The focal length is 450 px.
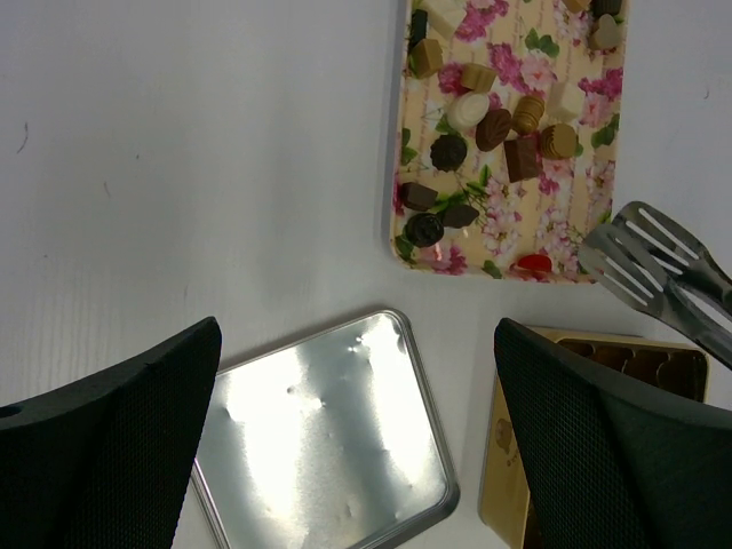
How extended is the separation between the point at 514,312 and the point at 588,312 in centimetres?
8.4

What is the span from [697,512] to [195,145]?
31.5 cm

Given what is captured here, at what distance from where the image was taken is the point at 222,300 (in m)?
0.313

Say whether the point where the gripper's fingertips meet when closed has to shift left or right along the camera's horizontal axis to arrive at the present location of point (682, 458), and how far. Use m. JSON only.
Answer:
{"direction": "right", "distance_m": 0.048}

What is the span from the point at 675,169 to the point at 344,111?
13.68 inches

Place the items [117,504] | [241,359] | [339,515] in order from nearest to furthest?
[117,504], [241,359], [339,515]

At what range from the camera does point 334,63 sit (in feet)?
1.086

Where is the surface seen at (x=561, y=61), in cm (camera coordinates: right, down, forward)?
(17.1, -19.1, 39.3)

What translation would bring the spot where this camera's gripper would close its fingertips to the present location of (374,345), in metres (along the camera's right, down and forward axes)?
(0.009, 0.035, 0.200)

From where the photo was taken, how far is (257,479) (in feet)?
1.069

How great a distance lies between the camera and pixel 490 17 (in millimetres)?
369

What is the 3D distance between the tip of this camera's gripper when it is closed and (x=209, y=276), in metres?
0.193

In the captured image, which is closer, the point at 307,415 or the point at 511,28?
the point at 307,415

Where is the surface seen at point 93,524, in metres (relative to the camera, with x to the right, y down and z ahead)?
(-0.049, 0.044, 0.080)

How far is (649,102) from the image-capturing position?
43.3 cm

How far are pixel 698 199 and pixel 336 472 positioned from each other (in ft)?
1.472

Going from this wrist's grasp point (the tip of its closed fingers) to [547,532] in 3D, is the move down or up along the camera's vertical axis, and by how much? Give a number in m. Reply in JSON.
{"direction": "down", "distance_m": 0.045}

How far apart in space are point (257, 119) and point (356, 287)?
0.461 ft

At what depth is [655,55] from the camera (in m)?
0.433

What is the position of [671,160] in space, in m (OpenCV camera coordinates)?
(0.306, -0.117, 0.446)

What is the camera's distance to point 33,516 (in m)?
0.066

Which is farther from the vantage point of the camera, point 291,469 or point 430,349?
point 430,349

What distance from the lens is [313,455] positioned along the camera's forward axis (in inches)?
13.32

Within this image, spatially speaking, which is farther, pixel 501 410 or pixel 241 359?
pixel 501 410

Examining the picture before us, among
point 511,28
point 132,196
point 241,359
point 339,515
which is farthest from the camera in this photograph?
point 511,28

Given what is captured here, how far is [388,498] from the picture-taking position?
0.360 metres

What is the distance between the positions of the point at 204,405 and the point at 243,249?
7.66 inches
